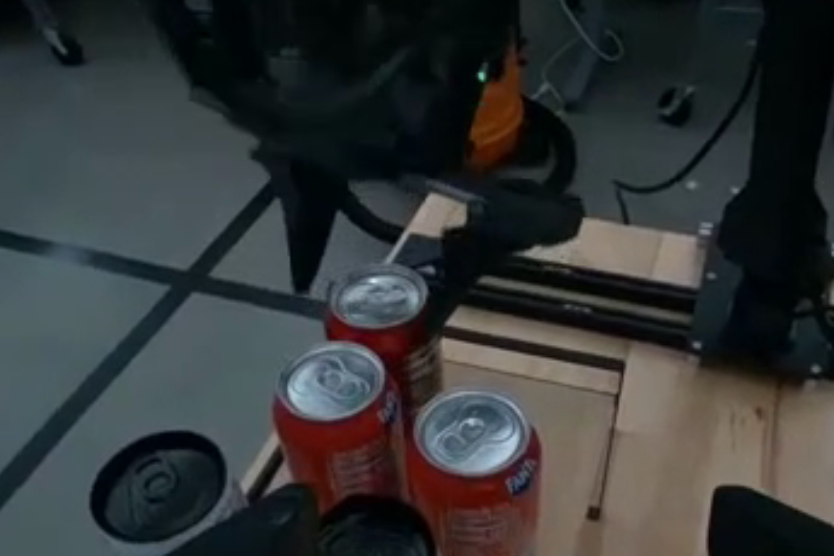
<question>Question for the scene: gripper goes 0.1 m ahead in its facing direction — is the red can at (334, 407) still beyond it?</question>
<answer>Yep</answer>
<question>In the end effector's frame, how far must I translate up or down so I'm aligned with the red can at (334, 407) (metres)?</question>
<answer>For the arm to point straight at the red can at (334, 407), its up/down shift in the gripper frame is 0.076 m down.</answer>
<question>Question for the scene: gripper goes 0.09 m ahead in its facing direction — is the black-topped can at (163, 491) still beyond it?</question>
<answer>Yep</answer>
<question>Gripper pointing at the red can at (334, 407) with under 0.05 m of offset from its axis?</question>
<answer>Nope</answer>
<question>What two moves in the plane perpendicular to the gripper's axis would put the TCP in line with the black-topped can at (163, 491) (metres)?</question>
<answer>You'd move 0.124 m to the left and 0.087 m down.</answer>
